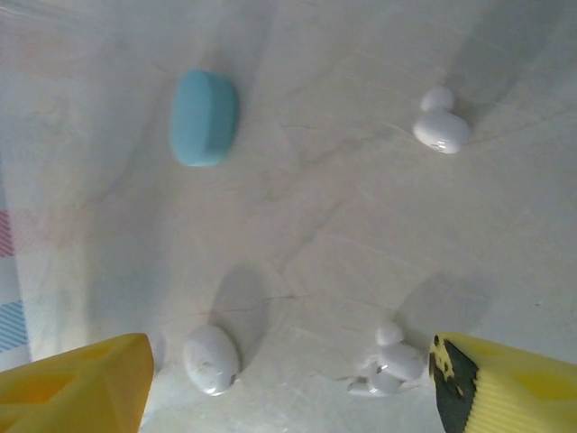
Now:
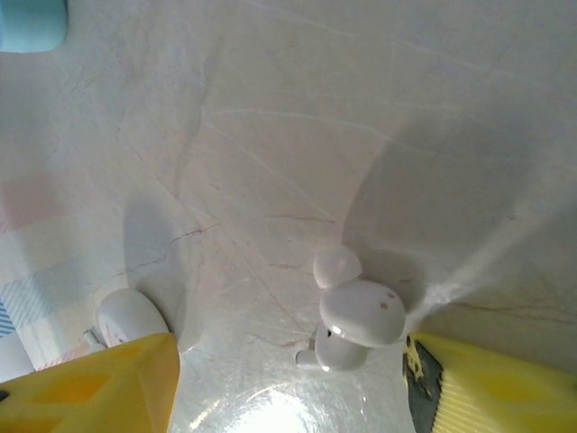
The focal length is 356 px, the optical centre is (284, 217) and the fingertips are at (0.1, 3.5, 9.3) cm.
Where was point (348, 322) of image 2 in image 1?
[394, 364]
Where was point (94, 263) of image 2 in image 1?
[175, 301]
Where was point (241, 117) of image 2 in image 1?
[343, 242]
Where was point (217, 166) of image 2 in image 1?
[319, 263]
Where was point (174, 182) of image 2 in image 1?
[281, 264]
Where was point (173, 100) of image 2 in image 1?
[297, 220]
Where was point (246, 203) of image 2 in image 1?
[333, 288]
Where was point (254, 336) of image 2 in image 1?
[315, 372]
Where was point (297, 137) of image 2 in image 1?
[377, 262]
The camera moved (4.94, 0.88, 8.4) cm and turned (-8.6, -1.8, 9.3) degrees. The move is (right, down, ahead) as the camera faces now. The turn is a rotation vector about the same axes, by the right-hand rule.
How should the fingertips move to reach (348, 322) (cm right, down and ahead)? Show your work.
In image 1: (394, 364)
Lens distortion: small
Without the rotation = (394, 364) rotated by (8.6, 1.8, -9.3) degrees = (419, 287)
Parallax in x = 419 − 348 = 71 px
Pixels from centre = 419 − 284 = 135 px
Depth = (focal length × move right − pixels from centre × move ahead) ÷ parallax = (356 × 4.94 − 135 × 8.4) ÷ 71 = (1758.64 − 1134) ÷ 71 = 624.64 ÷ 71 = 8.8 cm
Right of the camera = (x − centre x) × depth ÷ focal length = (348 − 284) × 8.8 ÷ 356 = 1.6 cm
Down from the camera = (y − centre y) × depth ÷ focal length = (322 − 217) × 8.8 ÷ 356 = 2.6 cm
From the fingertips = (right, down, depth) − fingertips = (1.6, 2.6, 8.8) − (0.1, 3.5, 9.3) = (1.5, -0.9, -0.5) cm
Would closing now pinch that exact spot? yes
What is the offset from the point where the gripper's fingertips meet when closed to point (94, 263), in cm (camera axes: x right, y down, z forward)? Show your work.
In image 1: (175, 301)
Lens distortion: small
Without the rotation = (175, 301) rotated by (8.6, 1.8, -9.3) degrees = (200, 261)
Parallax in x = 200 − 94 = 106 px
Pixels from centre = 200 − 284 = -84 px
Depth = (focal length × move right − pixels from centre × move ahead) ÷ parallax = (356 × 4.94 − (-84) × 8.4) ÷ 106 = (1758.64 − (-705.6)) ÷ 106 = 2464.24 ÷ 106 = 23.2 cm
Right of the camera ≈ -12.5 cm
Down from the camera ≈ 3.0 cm
From the fingertips = (right, down, depth) − fingertips = (-12.5, 3.0, 23.2) − (0.1, 3.5, 9.3) = (-12.6, -0.5, 13.9) cm
Would closing now pinch that exact spot? no
